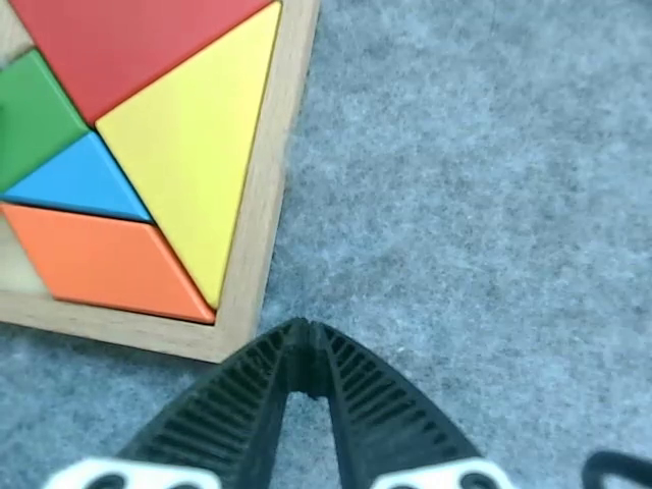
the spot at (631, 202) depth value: 13.6 centimeters.
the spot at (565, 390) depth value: 13.1 centimeters.
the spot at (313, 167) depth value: 14.2 centimeters.
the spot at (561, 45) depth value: 14.4 centimeters.
